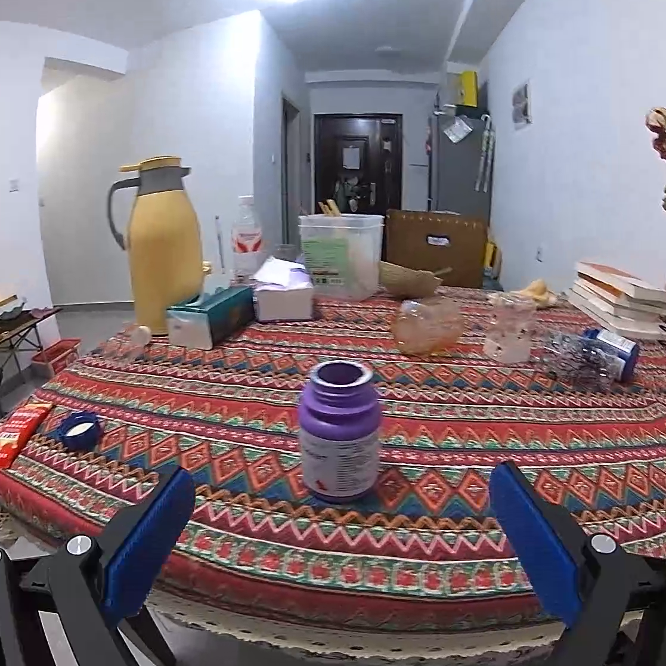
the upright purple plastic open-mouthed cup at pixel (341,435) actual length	10.8 centimeters.
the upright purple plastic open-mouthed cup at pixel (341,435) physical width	5.6 centimeters.
